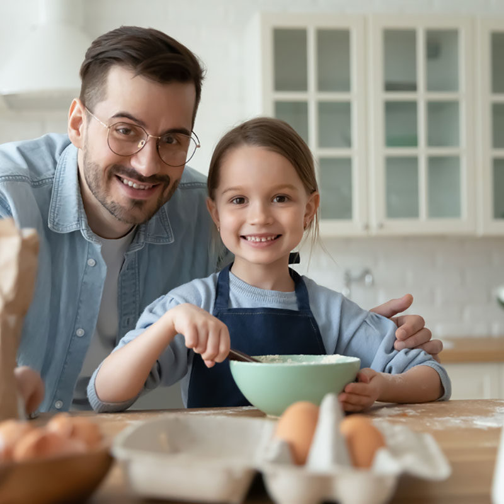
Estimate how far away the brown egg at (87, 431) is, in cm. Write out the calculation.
Endpoints: (83, 417), (95, 448)
Real span ≈ 2.9 cm
Span in pixels = √((95 − 83)² + (448 − 417)²) = 33 px
Focal length ≈ 650 px
Depth = focal length × real span ÷ span in pixels = 650 × 2.9 ÷ 33 = 57.1 cm
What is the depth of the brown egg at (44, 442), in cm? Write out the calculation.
Endpoints: (3, 449), (85, 445)
Real span ≈ 6.7 cm
Span in pixels = √((85 − 3)² + (449 − 445)²) = 82 px
Depth = focal length × real span ÷ span in pixels = 650 × 6.7 ÷ 82 = 53.1 cm
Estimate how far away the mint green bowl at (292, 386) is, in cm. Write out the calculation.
Endpoints: (230, 372), (358, 372)
Real span ≈ 18.9 cm
Span in pixels = 358 − 230 = 128 px
Depth = focal length × real span ÷ span in pixels = 650 × 18.9 ÷ 128 = 96.0 cm
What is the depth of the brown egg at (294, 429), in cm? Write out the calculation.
Endpoints: (311, 403), (295, 464)
Real span ≈ 6.0 cm
Span in pixels = √((311 − 295)² + (464 − 403)²) = 63 px
Depth = focal length × real span ÷ span in pixels = 650 × 6.0 ÷ 63 = 61.9 cm
